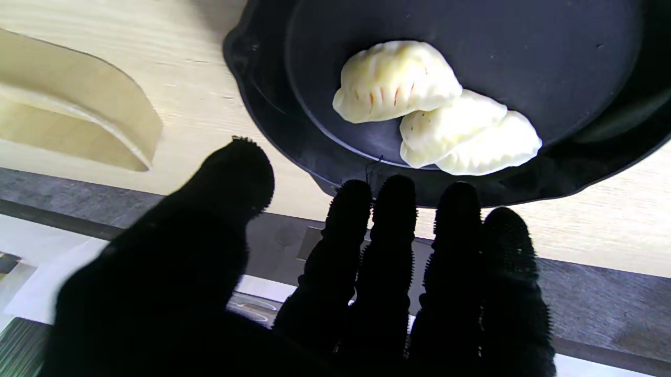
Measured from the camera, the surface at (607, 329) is 44.0 cm away.
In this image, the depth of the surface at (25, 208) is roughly 46.6 cm.
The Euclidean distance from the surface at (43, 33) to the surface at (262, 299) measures 36.7 cm.
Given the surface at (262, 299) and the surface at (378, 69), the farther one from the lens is the surface at (262, 299).
